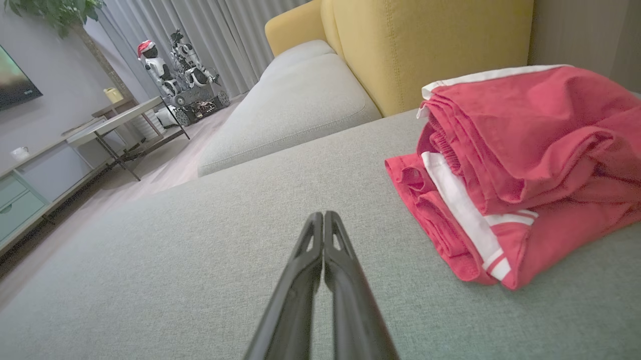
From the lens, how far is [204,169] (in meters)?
0.705

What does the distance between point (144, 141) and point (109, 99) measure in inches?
23.96

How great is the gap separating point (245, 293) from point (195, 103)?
3.484 m

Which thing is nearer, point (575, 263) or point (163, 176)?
point (575, 263)

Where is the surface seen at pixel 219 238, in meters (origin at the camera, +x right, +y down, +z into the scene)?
(-0.126, 0.048, 0.307)

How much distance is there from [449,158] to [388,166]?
0.082m

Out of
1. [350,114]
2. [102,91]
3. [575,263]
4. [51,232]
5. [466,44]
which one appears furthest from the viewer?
[102,91]

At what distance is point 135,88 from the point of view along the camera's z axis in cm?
328.8

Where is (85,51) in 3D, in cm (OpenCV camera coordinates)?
(-270.4, -171.9, 268.5)

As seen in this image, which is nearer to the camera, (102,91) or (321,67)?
(321,67)

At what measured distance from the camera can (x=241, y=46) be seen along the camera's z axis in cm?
330.6

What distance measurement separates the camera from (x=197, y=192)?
0.453 metres

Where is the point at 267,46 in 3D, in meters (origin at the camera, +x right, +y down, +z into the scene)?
(-0.722, -2.099, 3.320)

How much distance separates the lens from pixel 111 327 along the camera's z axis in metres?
0.263

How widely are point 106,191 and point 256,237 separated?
2.542 meters

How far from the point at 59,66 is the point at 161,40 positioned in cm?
124.3

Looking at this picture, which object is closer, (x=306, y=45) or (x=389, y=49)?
(x=389, y=49)

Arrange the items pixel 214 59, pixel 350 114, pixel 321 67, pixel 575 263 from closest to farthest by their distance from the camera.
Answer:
pixel 575 263 < pixel 350 114 < pixel 321 67 < pixel 214 59

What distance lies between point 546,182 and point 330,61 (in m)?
1.214

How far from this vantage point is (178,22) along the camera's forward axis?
311.2 cm

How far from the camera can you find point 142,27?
311.7cm

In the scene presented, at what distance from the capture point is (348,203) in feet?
0.906

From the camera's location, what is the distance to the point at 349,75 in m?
0.920
